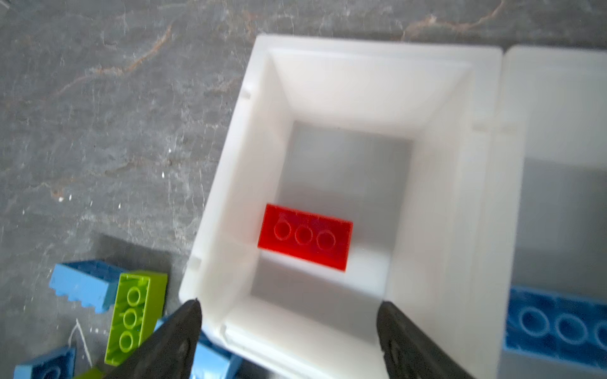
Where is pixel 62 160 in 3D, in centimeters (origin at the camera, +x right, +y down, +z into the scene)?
(-27.3, -3.2, 25.3)

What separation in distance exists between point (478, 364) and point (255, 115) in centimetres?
13.7

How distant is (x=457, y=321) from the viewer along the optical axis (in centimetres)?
7.8

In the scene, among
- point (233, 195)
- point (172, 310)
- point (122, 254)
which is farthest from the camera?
point (122, 254)

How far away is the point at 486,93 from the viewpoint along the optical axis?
0.090 m

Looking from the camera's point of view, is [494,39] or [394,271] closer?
[394,271]

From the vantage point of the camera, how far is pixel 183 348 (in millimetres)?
78

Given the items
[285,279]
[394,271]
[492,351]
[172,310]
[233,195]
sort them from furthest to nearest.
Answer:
[172,310] → [285,279] → [394,271] → [233,195] → [492,351]

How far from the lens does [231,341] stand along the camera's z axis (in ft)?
0.454

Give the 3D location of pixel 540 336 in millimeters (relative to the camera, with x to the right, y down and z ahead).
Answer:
(129, 72, 110)

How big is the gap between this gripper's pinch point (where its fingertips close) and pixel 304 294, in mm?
70

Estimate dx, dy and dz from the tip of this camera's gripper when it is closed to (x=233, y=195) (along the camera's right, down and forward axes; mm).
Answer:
(-30, -47, 21)

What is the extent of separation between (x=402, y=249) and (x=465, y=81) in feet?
0.308

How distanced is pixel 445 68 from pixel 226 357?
0.202 metres

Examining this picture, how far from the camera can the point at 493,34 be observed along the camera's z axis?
0.169 meters

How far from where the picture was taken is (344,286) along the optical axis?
0.155 meters

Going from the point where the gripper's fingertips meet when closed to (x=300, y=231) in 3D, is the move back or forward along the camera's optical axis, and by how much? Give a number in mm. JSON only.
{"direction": "forward", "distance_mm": 50}

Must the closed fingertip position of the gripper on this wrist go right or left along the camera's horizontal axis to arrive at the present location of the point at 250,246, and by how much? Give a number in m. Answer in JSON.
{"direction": "left", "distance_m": 0.027}

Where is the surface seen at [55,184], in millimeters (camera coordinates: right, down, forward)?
(-278, -6, 249)

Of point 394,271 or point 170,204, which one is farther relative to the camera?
point 170,204

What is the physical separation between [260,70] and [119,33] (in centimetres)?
28.0

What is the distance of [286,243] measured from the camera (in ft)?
0.474

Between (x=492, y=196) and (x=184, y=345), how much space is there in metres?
0.129

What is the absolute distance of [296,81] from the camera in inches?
5.44

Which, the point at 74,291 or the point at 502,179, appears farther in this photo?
the point at 74,291

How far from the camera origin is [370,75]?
4.63 inches

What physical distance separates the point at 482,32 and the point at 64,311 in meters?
0.453
